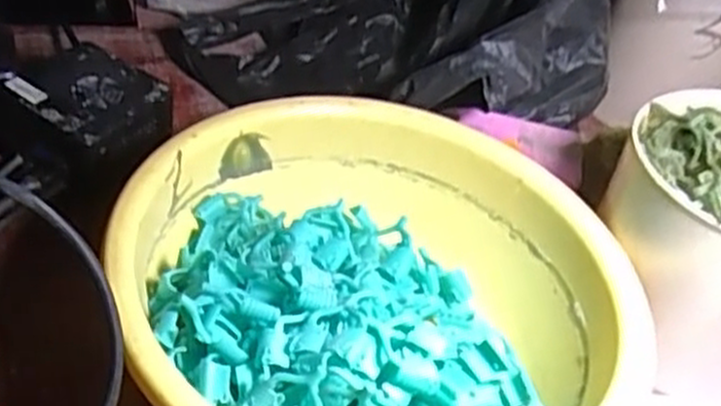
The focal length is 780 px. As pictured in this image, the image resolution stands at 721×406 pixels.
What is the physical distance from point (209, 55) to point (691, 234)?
1.131ft

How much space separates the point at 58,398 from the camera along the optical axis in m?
0.330

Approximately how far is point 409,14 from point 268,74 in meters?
0.101

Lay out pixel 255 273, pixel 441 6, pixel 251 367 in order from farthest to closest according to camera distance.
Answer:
pixel 441 6 > pixel 255 273 > pixel 251 367

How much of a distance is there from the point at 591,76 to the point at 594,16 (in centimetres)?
4.1

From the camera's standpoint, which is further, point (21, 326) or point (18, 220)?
point (18, 220)

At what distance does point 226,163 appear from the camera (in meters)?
0.402

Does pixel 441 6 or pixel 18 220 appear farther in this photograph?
pixel 441 6

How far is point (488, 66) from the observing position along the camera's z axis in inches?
17.54

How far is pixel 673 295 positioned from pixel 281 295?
0.586ft

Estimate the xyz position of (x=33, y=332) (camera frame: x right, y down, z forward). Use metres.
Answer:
(-0.162, 0.064, 0.363)

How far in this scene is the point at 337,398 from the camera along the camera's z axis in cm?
29.0

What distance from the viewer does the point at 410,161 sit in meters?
0.436

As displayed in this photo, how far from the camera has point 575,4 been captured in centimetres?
52.0

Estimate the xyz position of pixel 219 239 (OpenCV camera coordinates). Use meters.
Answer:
(-0.072, 0.018, 0.392)

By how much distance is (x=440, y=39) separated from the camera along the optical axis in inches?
20.32

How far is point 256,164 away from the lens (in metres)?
0.419

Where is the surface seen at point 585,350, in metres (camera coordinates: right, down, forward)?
(0.097, 0.067, 0.369)

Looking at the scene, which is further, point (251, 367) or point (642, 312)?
point (642, 312)

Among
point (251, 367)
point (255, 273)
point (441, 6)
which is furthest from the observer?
point (441, 6)

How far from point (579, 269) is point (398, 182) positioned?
107 mm

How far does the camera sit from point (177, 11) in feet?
2.098

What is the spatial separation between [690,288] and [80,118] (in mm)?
315
